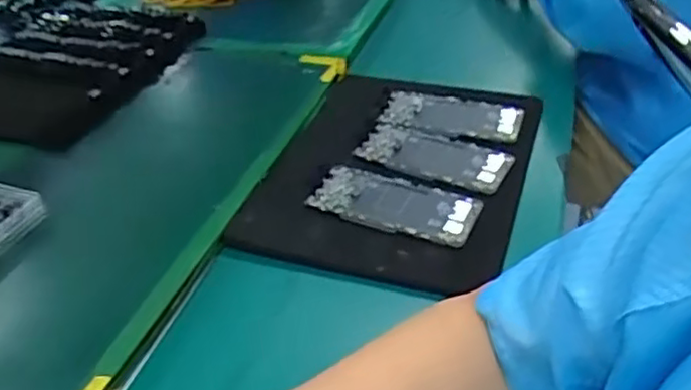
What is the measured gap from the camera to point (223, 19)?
1005mm

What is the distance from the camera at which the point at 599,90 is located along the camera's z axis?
2.892ft

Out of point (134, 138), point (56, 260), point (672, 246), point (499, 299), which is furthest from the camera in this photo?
point (134, 138)

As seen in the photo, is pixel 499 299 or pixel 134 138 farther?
pixel 134 138

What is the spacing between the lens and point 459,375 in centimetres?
40.8

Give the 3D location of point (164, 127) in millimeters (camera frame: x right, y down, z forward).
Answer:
(-212, -79, 798)

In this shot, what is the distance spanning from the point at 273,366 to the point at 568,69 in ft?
1.804

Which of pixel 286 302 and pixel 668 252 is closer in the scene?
pixel 668 252

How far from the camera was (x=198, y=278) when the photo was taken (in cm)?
58.8

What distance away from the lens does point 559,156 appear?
703 millimetres

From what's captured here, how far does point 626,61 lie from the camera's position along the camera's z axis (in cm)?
85.9

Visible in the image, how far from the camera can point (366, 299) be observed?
0.566m

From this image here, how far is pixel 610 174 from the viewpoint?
91.6 cm

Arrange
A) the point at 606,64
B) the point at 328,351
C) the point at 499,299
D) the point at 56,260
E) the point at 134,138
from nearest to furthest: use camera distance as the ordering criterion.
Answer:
the point at 499,299 < the point at 328,351 < the point at 56,260 < the point at 134,138 < the point at 606,64

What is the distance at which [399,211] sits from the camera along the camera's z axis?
2.062ft

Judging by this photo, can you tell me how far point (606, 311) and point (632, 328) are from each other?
0.018 metres

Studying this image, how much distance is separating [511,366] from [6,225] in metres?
0.476

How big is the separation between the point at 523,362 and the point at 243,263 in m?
0.293

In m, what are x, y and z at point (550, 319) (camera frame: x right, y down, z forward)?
(0.108, 0.066, 0.361)

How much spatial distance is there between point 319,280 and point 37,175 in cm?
37.4

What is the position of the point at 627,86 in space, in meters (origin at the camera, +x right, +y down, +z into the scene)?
(0.360, -0.138, 0.873)

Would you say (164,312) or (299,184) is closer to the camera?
(164,312)

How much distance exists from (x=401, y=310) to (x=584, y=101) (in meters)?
0.477
